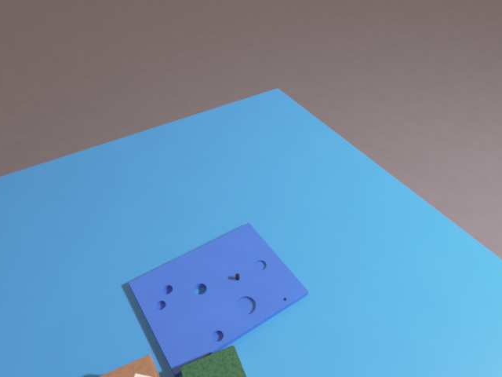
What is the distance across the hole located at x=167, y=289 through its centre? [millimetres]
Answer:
14 millimetres
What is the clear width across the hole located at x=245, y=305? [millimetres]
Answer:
27 millimetres
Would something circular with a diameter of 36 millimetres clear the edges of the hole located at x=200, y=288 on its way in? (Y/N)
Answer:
N
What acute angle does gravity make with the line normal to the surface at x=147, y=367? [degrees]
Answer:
0°
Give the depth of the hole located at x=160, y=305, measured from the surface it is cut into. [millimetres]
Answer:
6 millimetres
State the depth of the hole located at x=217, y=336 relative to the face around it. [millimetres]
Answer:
6 millimetres
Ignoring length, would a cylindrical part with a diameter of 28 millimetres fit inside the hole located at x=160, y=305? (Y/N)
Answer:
N
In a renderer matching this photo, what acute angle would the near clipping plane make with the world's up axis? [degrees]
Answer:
43°
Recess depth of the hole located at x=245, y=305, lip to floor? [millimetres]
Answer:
4 millimetres
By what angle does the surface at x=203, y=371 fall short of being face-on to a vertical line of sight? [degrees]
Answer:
0°
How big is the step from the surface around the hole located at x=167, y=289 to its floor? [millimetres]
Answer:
8 millimetres
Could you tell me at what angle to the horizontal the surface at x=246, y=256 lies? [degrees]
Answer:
0°
